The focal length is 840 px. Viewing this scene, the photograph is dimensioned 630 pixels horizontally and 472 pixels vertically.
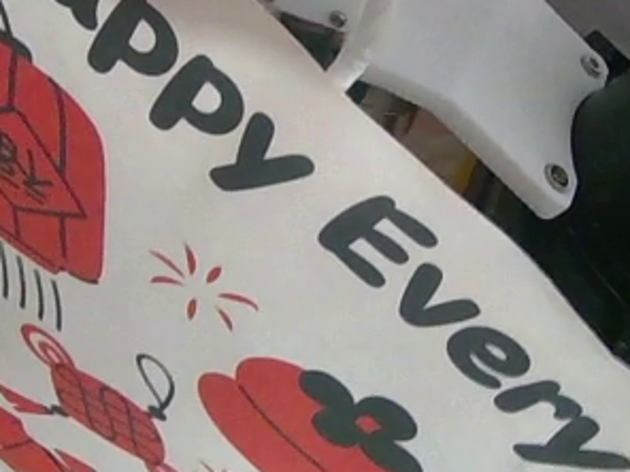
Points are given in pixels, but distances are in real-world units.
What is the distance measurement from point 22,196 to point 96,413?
0.248 ft

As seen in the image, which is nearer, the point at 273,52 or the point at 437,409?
the point at 273,52

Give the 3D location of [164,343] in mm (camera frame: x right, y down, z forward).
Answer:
(-32, 23, 186)

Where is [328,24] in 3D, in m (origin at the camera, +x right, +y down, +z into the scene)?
(0.003, -0.040, 0.157)

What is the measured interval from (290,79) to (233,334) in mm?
62

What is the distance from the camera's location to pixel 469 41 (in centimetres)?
15.8

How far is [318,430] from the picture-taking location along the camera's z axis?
17.3cm

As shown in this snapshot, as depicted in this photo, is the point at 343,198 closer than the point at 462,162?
Yes

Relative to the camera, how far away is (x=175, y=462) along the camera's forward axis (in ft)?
0.74

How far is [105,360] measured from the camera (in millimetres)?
206

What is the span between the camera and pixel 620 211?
15.4 cm

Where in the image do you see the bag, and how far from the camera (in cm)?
(235, 313), 16.0 cm

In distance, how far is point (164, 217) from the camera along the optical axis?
0.517ft

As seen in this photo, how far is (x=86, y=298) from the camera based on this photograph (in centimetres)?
19.2

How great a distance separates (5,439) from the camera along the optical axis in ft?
0.94

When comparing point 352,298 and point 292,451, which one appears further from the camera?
point 292,451

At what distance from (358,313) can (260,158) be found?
0.03 meters

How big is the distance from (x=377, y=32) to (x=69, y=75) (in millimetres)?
54
